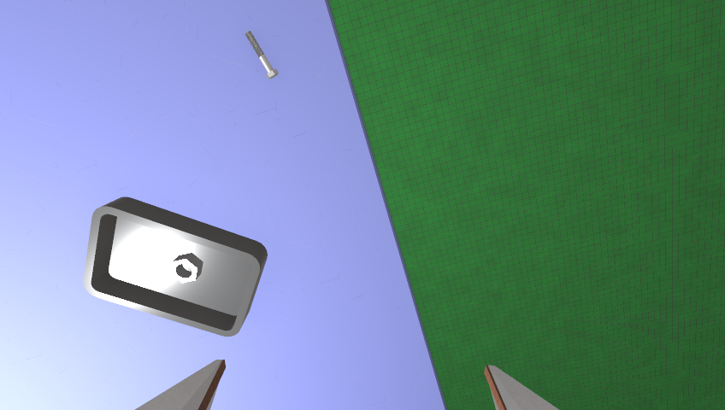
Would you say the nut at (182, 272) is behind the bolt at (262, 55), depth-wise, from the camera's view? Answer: yes
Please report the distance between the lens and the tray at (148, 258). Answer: 36.3 cm
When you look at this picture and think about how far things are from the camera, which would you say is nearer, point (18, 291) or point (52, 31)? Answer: point (52, 31)
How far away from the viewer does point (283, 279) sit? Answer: 37.4 cm
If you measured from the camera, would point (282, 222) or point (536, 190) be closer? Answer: point (282, 222)
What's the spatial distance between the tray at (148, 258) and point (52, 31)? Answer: 21.9 cm
